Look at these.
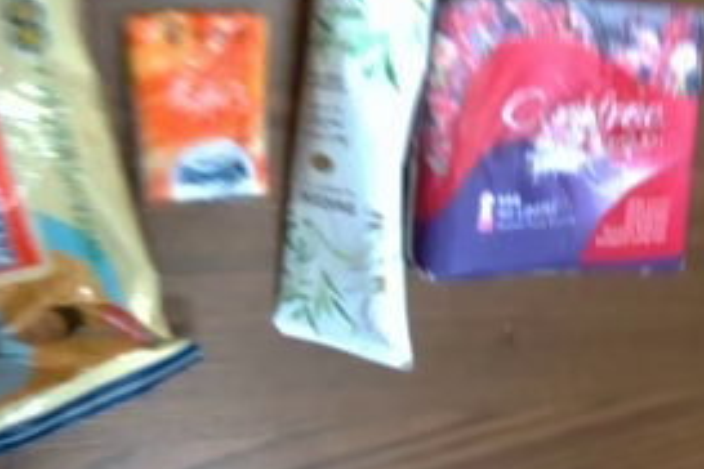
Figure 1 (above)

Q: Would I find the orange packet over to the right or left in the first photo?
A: Left
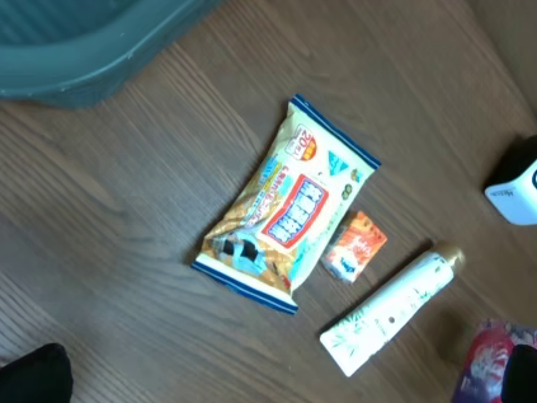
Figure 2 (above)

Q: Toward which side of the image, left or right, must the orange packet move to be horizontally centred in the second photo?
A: Left
